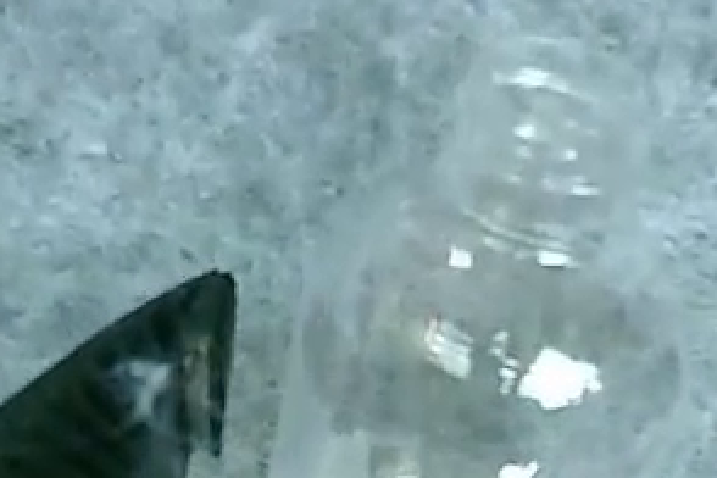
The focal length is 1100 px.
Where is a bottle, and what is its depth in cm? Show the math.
Pixel: (484, 401)
Endpoints: (294, 345), (678, 414)
Size in the image = √((678 − 294)² + (414 − 345)²) = 390 px
Actual size ≈ 5.1 cm
Depth = focal length × actual size ÷ size in the image = 1100 × 5.1 ÷ 390 = 14.4 cm
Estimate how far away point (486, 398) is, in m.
0.141
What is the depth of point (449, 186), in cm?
13.1
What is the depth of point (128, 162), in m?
0.134
